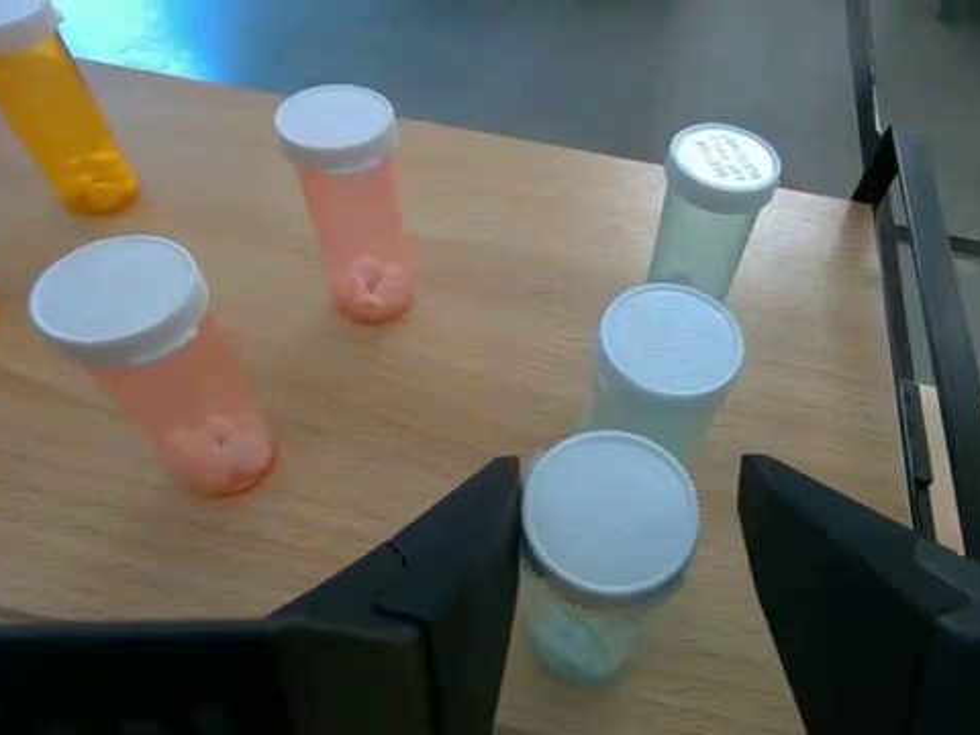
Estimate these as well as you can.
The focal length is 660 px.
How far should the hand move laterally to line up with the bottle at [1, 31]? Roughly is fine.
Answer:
Left: 15 cm
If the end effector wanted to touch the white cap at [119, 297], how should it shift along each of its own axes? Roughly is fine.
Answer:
Left: 9 cm, then up: 3 cm, then forward: 1 cm
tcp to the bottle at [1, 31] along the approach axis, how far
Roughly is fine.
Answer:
Approximately 8 cm
